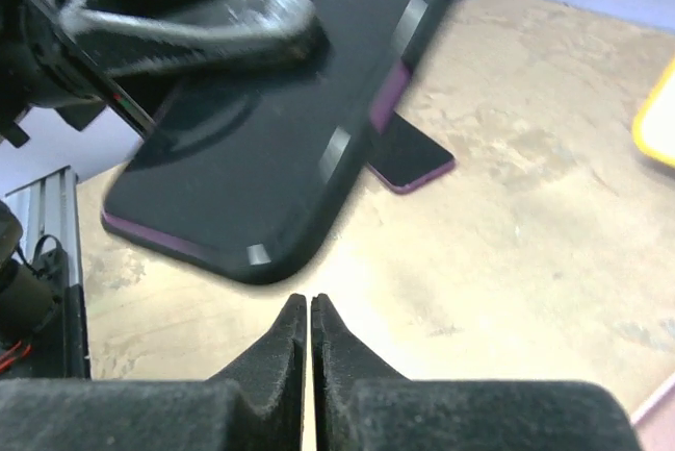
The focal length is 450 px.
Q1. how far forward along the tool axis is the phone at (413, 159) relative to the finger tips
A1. 280 millimetres

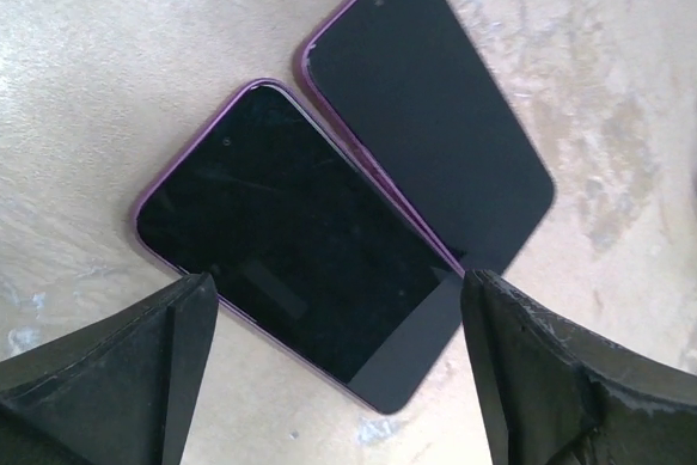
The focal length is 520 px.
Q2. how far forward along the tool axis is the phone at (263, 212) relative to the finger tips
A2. 37 millimetres

